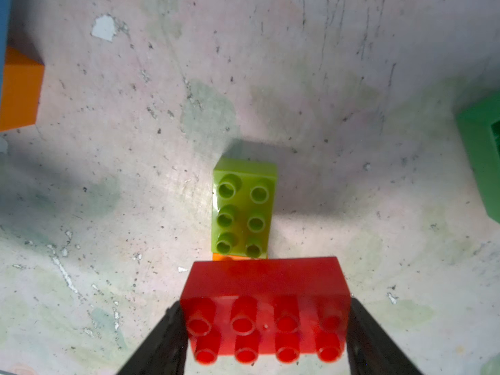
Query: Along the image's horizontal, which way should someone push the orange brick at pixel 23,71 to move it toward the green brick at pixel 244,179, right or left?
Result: right
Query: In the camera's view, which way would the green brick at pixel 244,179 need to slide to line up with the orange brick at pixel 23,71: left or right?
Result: left
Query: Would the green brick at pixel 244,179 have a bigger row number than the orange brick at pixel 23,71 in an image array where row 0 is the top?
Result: yes
